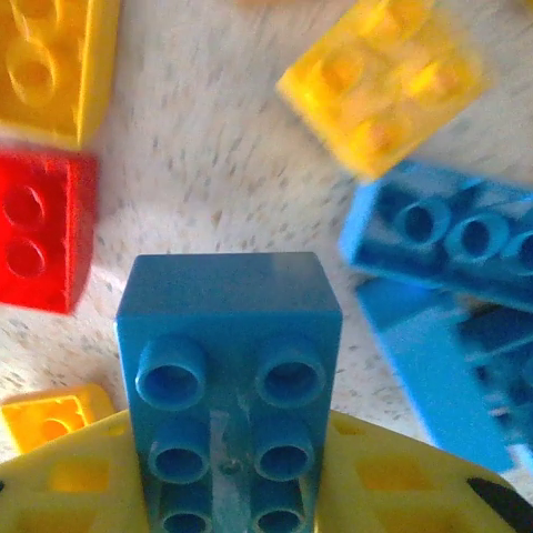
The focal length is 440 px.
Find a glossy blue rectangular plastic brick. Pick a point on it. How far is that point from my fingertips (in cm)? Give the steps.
Where the fingertips would meet: pixel (232, 432), depth ≈ 9.3 cm
Glossy blue rectangular plastic brick: pixel (230, 338), depth ≈ 6.4 cm
Ahead = object depth - fingertip depth = 6.4 - 9.3 = -2.9 cm
Right of the fingertips ≈ -0.1 cm
Down from the fingertips ≈ -2.5 cm
Distance = √(ahead² + right² + down²) = √((-2.9)² + (-0.1)² + (-2.5)²) = 3.8 cm
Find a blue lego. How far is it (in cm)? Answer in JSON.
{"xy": [415, 321], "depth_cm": 11.7}
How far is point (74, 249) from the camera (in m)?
0.130
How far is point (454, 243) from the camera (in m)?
0.117
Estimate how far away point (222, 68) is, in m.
0.128
